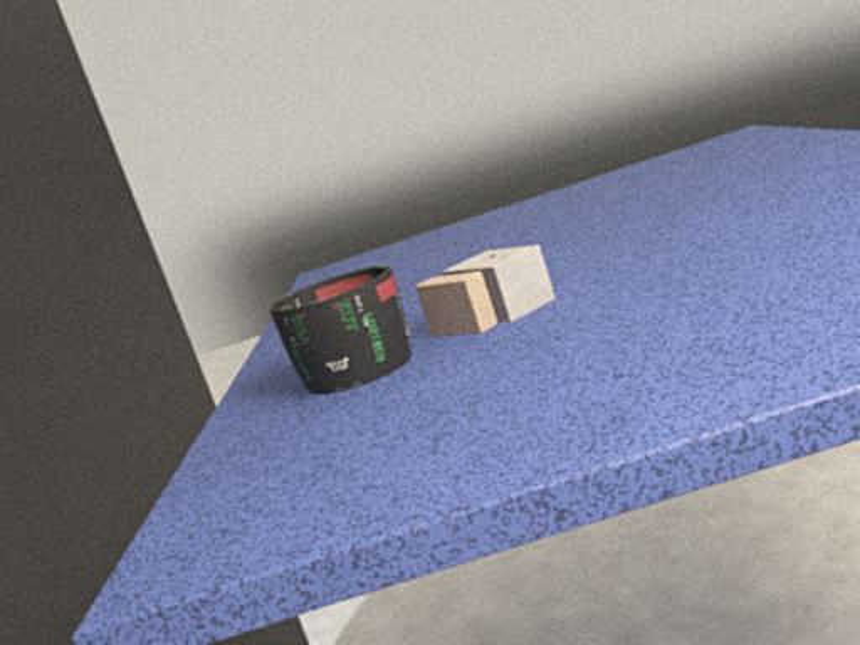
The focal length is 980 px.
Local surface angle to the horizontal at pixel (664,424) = 0°
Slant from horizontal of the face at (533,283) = 90°
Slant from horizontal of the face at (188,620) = 90°
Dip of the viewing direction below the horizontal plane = 12°
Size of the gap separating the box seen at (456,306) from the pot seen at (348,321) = 1 inch
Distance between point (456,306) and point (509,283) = 2 inches
